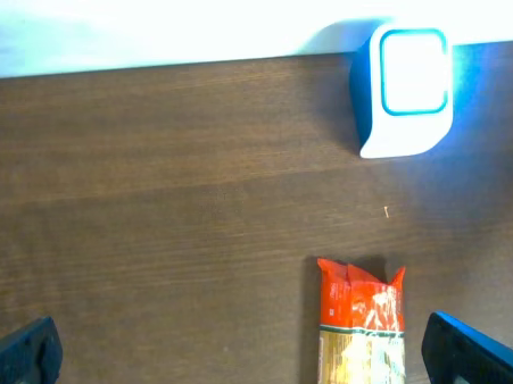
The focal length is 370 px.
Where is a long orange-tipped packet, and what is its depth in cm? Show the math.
Location: (361, 382)
Opposite edges: (320, 334), (403, 334)
Size in the image = 403 - 320 = 83 px
Physical size ≈ 8.0 cm
Depth = focal length * physical size / size in the image = 370 * 8.0 / 83 = 35.7 cm
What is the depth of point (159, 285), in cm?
38.1
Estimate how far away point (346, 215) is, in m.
0.417
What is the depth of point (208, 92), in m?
0.435
